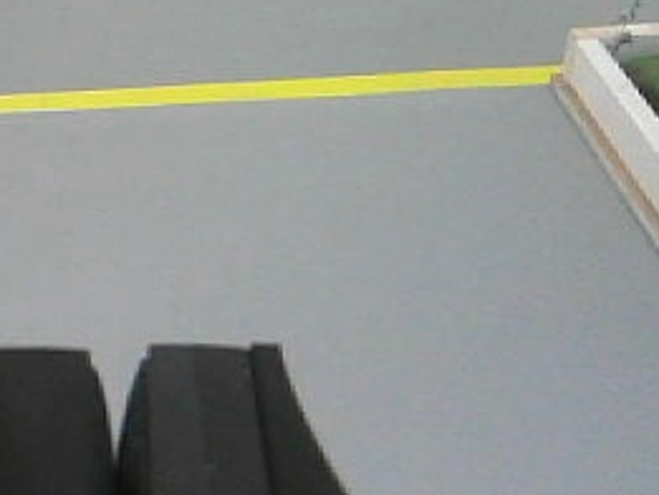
Which is closer to where the photo was taken from, the point at column 508, row 162 or the point at column 516, row 352?
the point at column 516, row 352

What's the spatial distance between the point at column 99, row 215 and the point at column 488, row 258, in m?
about 0.49 meters

Which lies at a shorter distance from the camera: the point at column 617, row 150 or the point at column 405, row 387?
the point at column 405, row 387

does the camera sit more than 1 meter from the point at column 99, row 215
yep

what is distance of the point at column 488, row 258 to the camera
(in m)
about 1.59 meters

please estimate depth for the point at column 147, row 231
(in m)
about 1.61 meters

